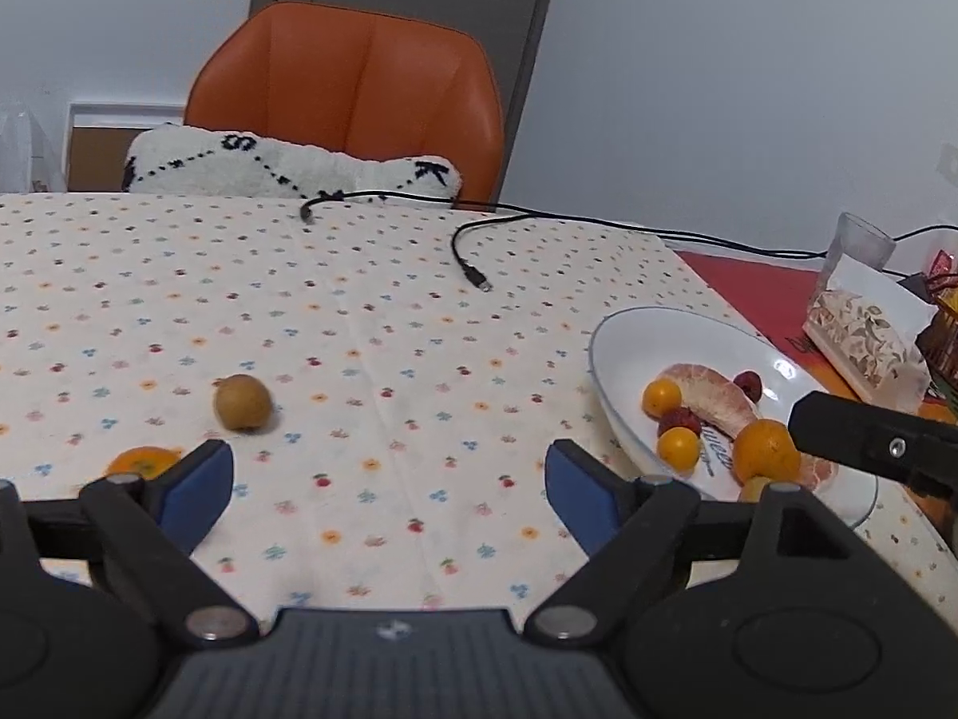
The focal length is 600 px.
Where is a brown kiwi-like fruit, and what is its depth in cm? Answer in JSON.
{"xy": [243, 402], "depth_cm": 26.5}
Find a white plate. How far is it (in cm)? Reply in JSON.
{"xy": [629, 333], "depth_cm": 36.4}
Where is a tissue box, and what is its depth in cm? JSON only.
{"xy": [864, 324], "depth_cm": 43.1}
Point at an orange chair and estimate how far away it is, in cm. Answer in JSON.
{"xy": [346, 86], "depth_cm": 88.4}
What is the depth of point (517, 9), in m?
1.65
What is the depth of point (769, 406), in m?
0.35
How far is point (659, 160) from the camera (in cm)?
125.1
